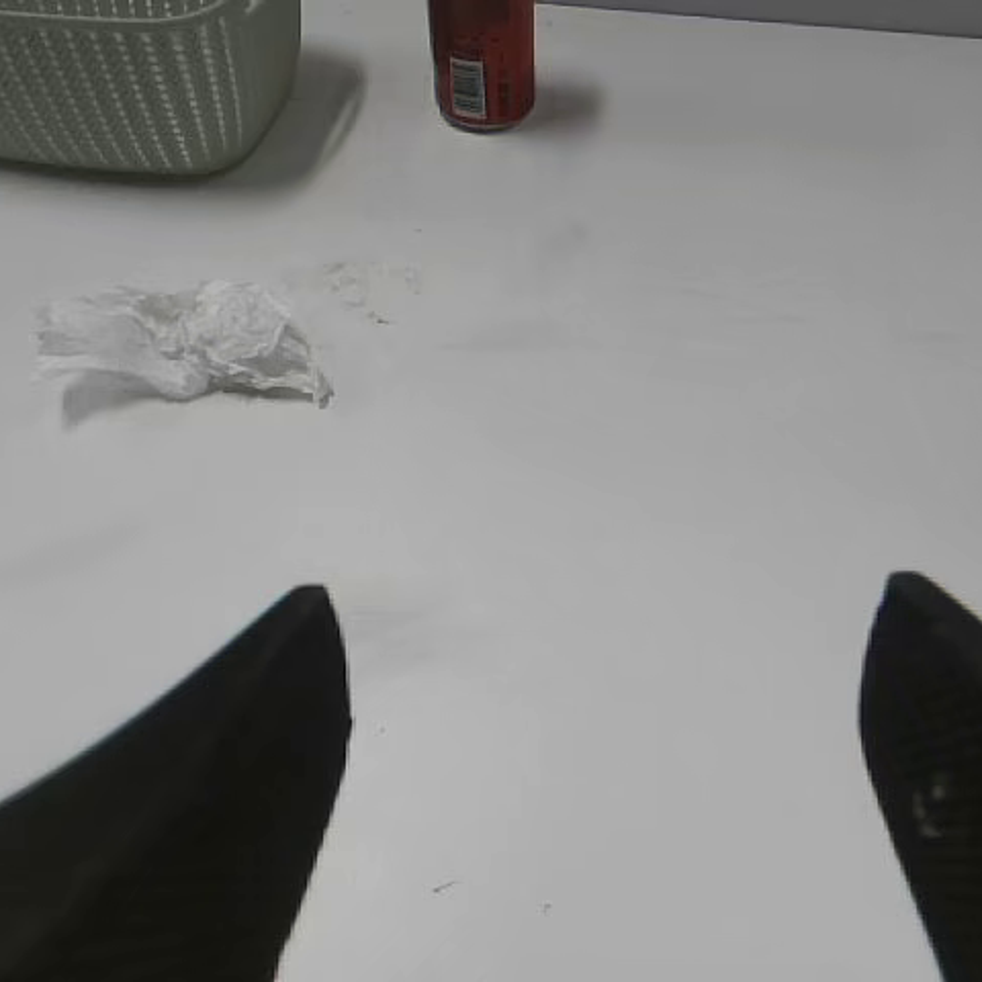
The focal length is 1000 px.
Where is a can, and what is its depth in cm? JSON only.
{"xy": [483, 39], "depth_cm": 49.7}
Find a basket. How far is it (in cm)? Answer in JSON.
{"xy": [134, 86], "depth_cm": 45.2}
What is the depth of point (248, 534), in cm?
37.1
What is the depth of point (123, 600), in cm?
35.1
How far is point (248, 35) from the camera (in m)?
0.465
